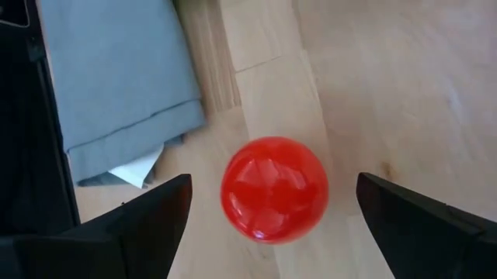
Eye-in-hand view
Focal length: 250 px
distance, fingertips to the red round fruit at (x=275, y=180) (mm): 8
